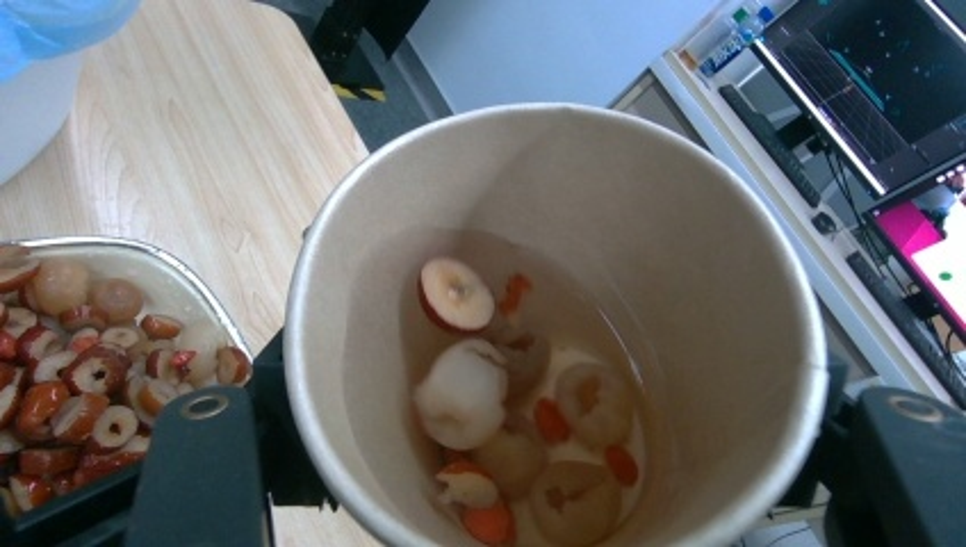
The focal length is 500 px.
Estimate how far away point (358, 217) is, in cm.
8.5
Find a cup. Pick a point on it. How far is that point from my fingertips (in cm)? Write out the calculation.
Where the fingertips would meet: at (520, 311), depth: about 11.2 cm
Cup: at (557, 331), depth: about 12.3 cm
Ahead = object depth - fingertip depth = 12.3 - 11.2 = 1.1 cm
Right of the fingertips: about 1.0 cm
Down from the fingertips: about 0.6 cm
Distance = sqrt(ahead^2 + right^2 + down^2) = sqrt(1.1^2 + 1.0^2 + 0.6^2) = 1.6 cm
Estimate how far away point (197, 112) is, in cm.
43.3
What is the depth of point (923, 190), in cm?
133.9
